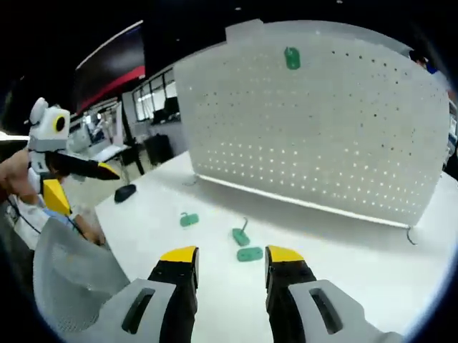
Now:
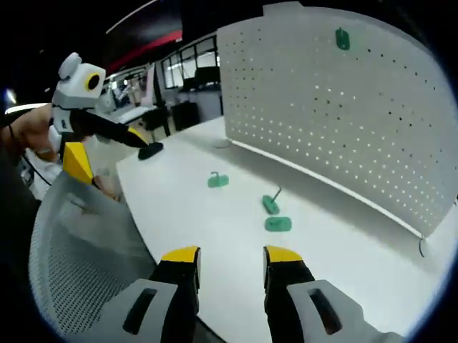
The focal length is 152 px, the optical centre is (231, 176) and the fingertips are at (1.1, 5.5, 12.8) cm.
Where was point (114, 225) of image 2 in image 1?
[100, 270]
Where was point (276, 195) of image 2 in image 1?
[244, 227]
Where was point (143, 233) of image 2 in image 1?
[128, 274]
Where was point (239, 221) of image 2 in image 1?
[212, 256]
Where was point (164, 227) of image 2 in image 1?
[145, 268]
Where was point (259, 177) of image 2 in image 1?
[228, 211]
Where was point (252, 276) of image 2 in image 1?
[227, 303]
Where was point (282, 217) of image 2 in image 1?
[252, 248]
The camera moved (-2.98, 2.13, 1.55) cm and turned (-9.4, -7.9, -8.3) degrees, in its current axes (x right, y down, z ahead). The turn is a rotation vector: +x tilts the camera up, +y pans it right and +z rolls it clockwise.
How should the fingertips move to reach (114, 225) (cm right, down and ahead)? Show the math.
Same point in image 1: (100, 270)
Lens distortion: too large to triangulate
Depth ~ 21.4 cm
Right of the camera ~ -22.2 cm
Down from the camera ~ 9.2 cm
Offset = (right, down, depth) - fingertips = (-22.2, 9.2, 21.4) - (1.1, 5.5, 12.8) = (-23.3, 3.7, 8.6) cm
Would closing now pinch that exact spot? no
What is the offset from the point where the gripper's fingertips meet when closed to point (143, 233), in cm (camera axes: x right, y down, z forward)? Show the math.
Same point in image 1: (128, 274)
Lens distortion: too large to triangulate
Depth ~ 23.1 cm
Right of the camera ~ -16.2 cm
Down from the camera ~ 10.4 cm
Offset = (right, down, depth) - fingertips = (-16.2, 10.4, 23.1) - (1.1, 5.5, 12.8) = (-17.3, 4.9, 10.3) cm
Would closing now pinch that exact spot? no
